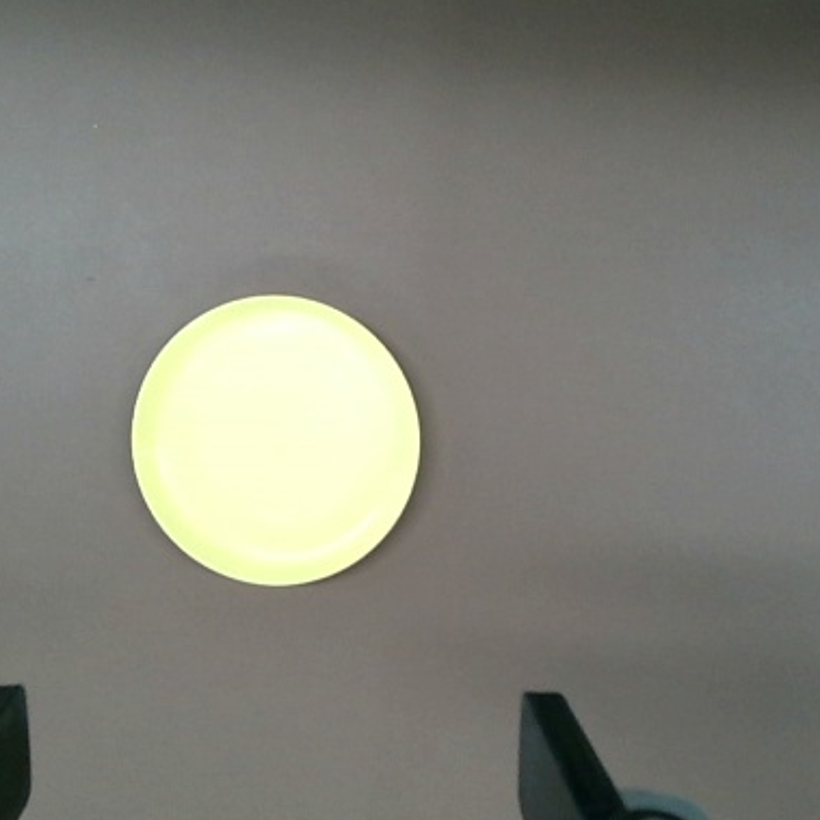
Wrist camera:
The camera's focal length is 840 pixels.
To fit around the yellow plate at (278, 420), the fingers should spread 18.6 cm.
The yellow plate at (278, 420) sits 54.9 cm from the camera.
